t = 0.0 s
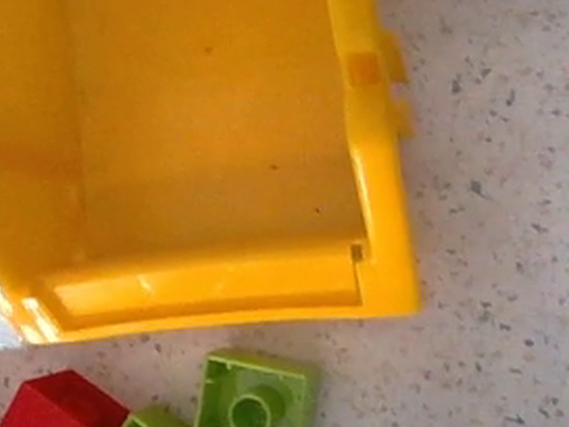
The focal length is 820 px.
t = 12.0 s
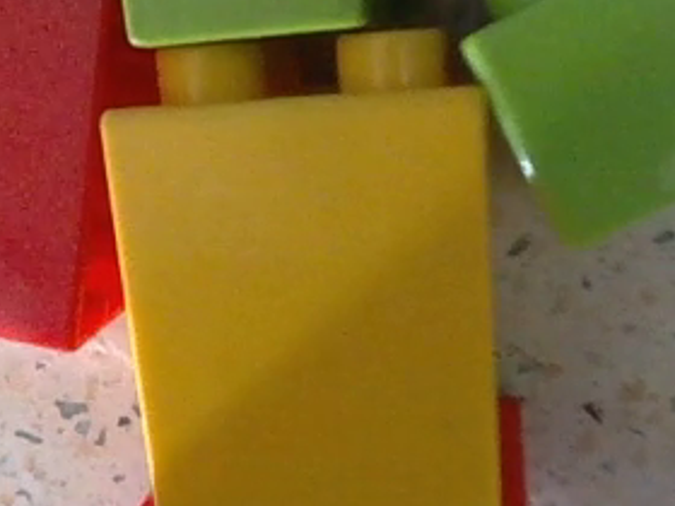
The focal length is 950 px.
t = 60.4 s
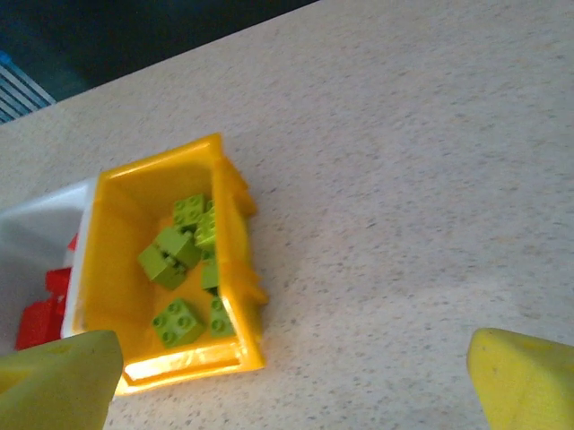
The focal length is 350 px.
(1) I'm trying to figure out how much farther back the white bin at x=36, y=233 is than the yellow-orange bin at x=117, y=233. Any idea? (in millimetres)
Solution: around 55 mm
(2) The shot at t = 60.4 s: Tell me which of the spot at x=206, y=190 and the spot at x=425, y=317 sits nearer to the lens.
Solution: the spot at x=425, y=317
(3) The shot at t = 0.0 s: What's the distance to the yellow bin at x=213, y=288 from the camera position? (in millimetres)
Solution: around 226 mm
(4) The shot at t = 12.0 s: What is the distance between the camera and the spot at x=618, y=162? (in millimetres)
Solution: around 74 mm
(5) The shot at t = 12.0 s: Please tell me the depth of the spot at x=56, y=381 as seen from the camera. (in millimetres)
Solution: around 121 mm
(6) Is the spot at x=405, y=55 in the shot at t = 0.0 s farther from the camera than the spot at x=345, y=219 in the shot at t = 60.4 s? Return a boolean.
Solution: false
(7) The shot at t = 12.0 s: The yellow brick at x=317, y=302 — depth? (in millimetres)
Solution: around 80 mm
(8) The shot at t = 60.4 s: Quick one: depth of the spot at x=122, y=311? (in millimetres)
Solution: around 277 mm
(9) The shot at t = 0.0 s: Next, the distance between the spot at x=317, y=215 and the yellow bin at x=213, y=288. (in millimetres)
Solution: around 48 mm
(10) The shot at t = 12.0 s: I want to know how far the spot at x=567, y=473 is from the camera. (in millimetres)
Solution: around 113 mm
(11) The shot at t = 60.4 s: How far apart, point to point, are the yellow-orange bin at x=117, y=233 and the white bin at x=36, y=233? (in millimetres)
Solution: around 124 mm
